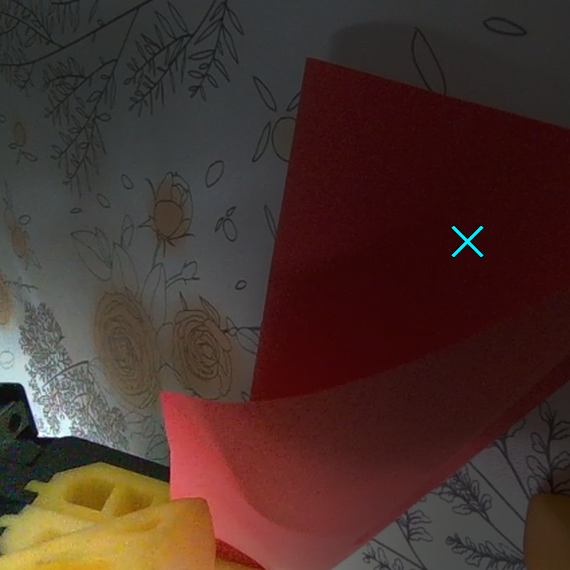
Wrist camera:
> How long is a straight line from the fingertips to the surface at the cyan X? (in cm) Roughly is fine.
5
